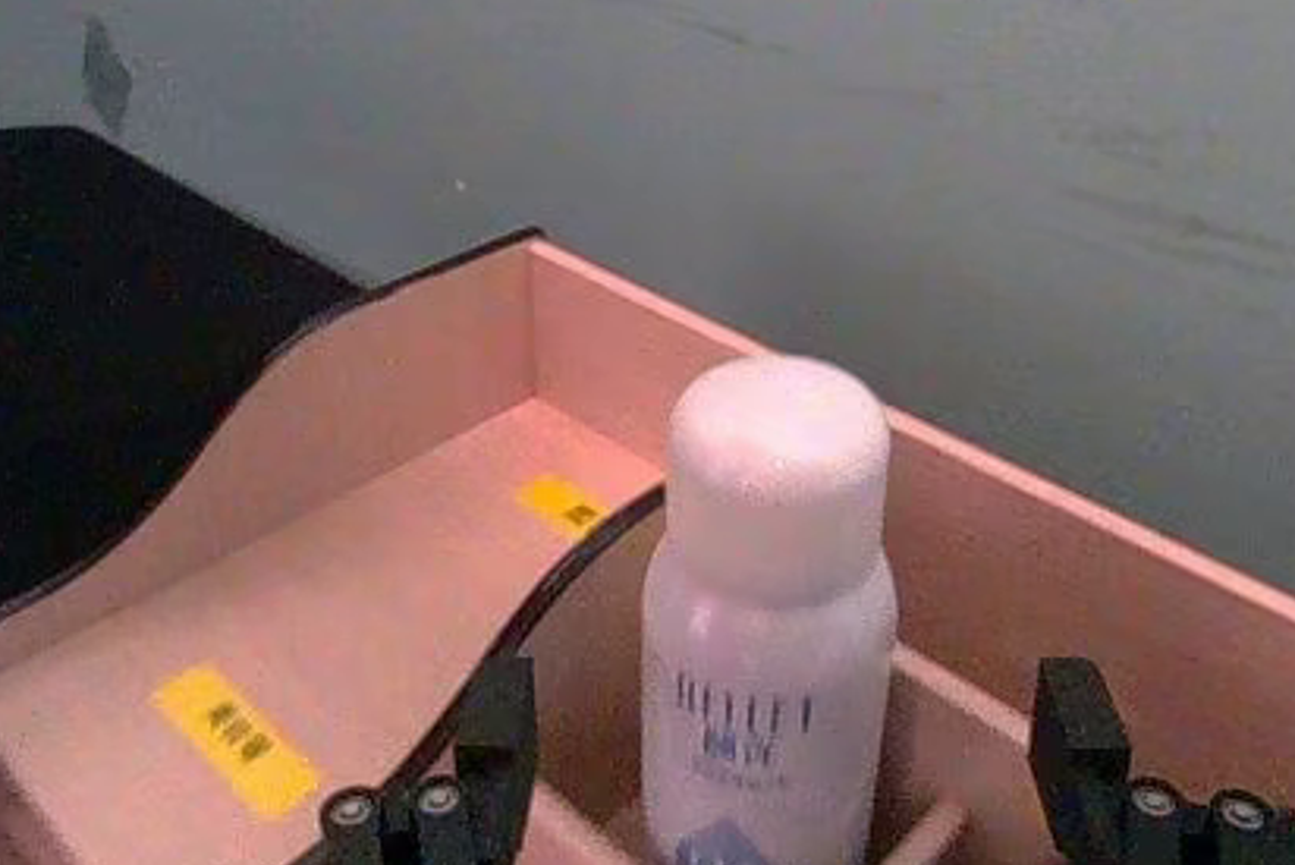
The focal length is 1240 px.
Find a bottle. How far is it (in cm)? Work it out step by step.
Pixel: (768, 586)
Opposite edges: (642, 649), (891, 649)
Size in pixels = 891 - 642 = 249 px
True size ~ 4.1 cm
Distance = focal length * true size / size in pixels = 1240 * 4.1 / 249 = 20.4 cm
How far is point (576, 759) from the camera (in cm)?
27.7
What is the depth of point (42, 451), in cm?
49.4
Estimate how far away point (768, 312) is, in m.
0.444
